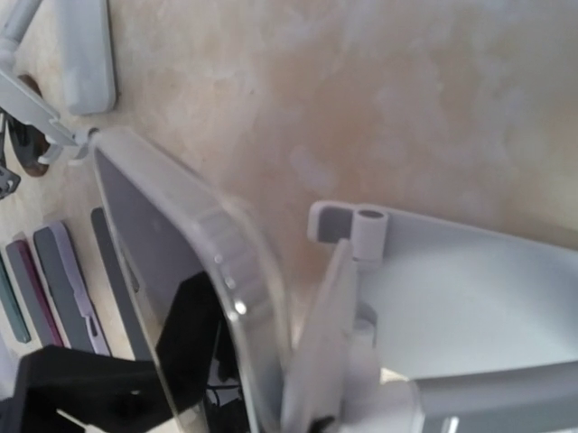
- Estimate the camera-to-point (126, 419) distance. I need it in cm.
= 19.9
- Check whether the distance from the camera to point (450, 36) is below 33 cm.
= yes
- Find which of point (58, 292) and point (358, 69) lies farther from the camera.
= point (58, 292)
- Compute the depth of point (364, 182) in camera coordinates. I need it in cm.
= 17.6
